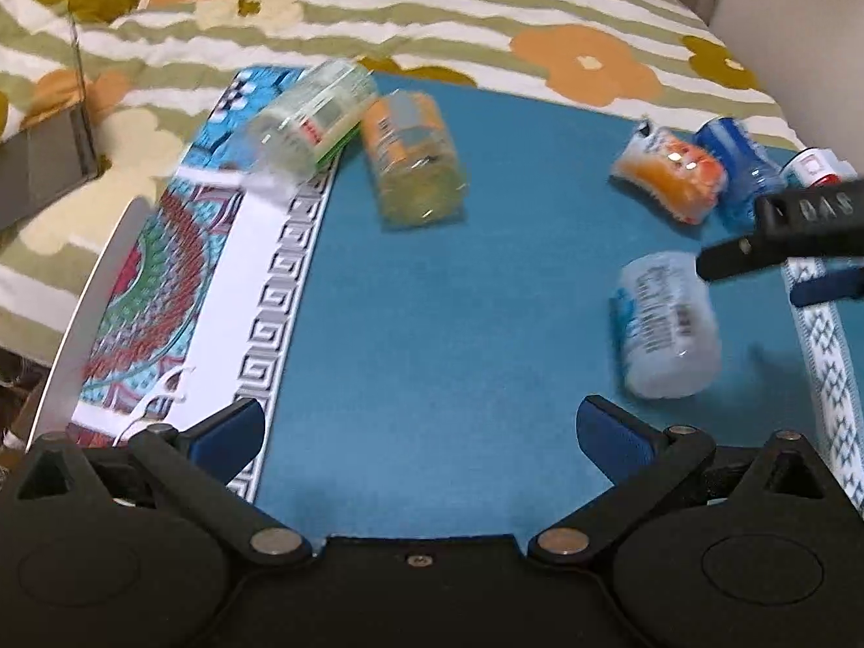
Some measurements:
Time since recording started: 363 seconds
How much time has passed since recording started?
363 seconds
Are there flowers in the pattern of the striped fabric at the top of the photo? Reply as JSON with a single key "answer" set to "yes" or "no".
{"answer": "yes"}
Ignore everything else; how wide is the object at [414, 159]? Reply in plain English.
To grasp the object at [414, 159], the gripper must open about 0.055 m.
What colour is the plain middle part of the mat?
The plain middle part of the mat is blue.
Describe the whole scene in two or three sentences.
A black gripper with open fingers points at a mat with a patterned border, laid next to a flowered, striped fabric. Several containers and a small packet lie on the mat, some towards the left and others towards the right. The view is slightly blurry.
